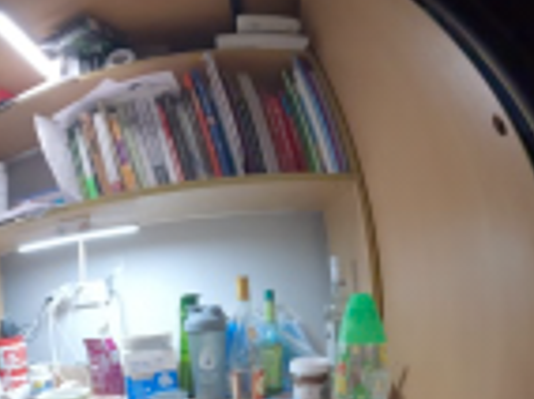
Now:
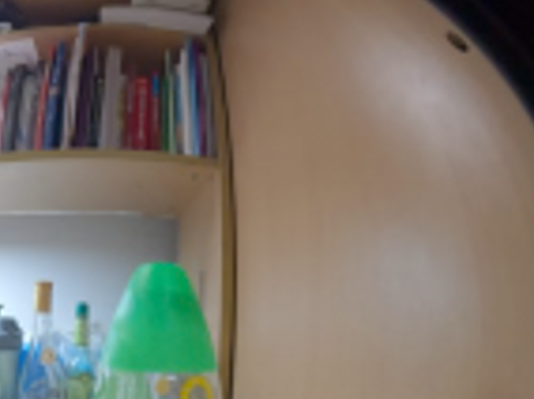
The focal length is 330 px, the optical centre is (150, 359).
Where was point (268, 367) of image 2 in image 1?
[408, 332]
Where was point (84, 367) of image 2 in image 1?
[275, 338]
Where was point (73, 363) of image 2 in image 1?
[266, 336]
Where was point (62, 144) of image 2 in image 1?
[237, 170]
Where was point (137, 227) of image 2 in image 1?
[287, 217]
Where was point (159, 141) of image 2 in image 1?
[305, 158]
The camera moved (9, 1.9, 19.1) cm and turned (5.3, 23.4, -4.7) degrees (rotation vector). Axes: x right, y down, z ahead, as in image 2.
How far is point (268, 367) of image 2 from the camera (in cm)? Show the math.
In image 1: (408, 332)
Lens distortion: too large to triangulate
Depth by eye ≈ 36.0 cm
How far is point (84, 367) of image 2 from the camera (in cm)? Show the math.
In image 1: (275, 338)
Lens distortion: too large to triangulate
Depth by eye ≈ 56.0 cm
